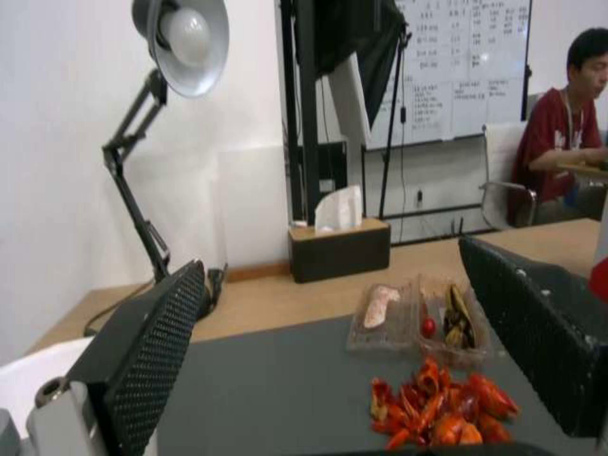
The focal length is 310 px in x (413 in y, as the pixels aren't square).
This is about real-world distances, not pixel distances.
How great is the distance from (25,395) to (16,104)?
1.768 feet

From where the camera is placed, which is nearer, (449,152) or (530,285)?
(530,285)

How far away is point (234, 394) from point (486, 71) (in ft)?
9.460

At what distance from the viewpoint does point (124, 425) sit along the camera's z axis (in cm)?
7.2

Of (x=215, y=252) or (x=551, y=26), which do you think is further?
(x=551, y=26)

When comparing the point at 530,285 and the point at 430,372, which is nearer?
the point at 530,285

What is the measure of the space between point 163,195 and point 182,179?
5.5 cm

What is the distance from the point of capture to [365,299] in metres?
0.572

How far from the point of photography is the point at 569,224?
857mm

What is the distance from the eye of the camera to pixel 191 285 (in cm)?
11.0

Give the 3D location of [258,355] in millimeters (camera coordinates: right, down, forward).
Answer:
(-70, 148, 482)

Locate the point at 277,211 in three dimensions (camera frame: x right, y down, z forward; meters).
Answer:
(-0.060, -0.033, 0.720)

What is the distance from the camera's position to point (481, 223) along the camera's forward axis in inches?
117.03

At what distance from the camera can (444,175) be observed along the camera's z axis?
2878mm

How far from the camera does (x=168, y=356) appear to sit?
9.3cm

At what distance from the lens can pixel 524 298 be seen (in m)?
0.089

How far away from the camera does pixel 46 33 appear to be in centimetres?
62.8

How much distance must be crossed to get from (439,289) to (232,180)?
0.458 meters

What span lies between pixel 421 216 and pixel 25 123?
2.856m

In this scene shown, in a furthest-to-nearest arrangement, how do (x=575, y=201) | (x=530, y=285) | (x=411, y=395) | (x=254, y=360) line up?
(x=575, y=201) > (x=254, y=360) > (x=411, y=395) > (x=530, y=285)

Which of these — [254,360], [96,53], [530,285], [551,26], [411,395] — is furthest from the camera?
[551,26]

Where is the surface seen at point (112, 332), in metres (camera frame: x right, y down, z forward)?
(-0.051, 0.021, 0.082)

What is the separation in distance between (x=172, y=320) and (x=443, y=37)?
2.871 meters
